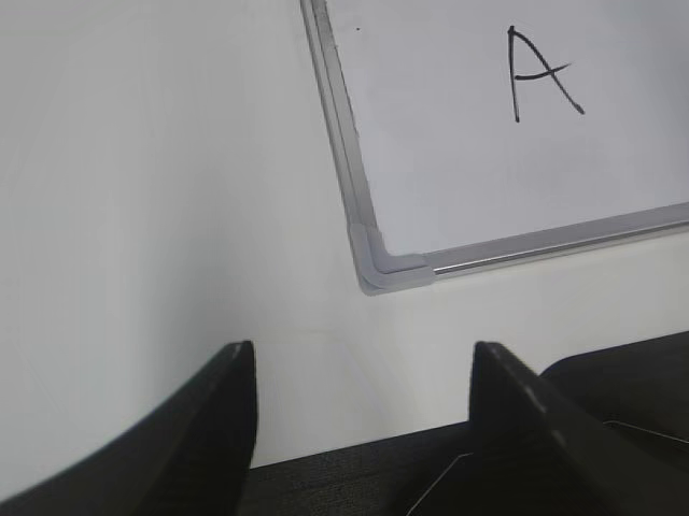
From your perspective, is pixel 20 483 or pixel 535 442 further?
pixel 20 483

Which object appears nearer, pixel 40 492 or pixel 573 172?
pixel 40 492

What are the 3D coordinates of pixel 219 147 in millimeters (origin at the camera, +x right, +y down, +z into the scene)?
(-93, -69, 393)

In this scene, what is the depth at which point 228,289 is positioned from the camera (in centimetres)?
35.8

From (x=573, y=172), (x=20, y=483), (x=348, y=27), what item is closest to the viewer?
(x=20, y=483)

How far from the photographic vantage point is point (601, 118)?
385 mm

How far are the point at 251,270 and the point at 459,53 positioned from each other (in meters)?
0.227

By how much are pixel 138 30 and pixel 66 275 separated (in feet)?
0.671

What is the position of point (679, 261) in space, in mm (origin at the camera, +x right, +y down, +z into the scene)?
(224, 14, 357)

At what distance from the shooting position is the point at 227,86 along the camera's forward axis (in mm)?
410

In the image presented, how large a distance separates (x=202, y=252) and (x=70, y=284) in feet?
0.297

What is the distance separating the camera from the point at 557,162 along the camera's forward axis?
1.232ft

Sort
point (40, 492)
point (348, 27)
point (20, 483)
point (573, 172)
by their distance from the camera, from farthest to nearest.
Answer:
point (348, 27)
point (573, 172)
point (20, 483)
point (40, 492)

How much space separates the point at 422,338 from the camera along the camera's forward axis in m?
0.344

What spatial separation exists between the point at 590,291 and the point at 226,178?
0.262 meters

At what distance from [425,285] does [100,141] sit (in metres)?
0.261

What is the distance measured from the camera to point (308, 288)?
357 millimetres

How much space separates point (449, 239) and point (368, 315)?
0.076 meters

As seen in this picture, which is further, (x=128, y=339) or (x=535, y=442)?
(x=128, y=339)

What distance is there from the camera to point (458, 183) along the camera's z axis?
1.224ft

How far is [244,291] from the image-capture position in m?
0.357

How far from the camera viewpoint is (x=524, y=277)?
35.6 centimetres

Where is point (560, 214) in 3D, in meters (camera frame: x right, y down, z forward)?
(0.147, -0.018, 0.363)
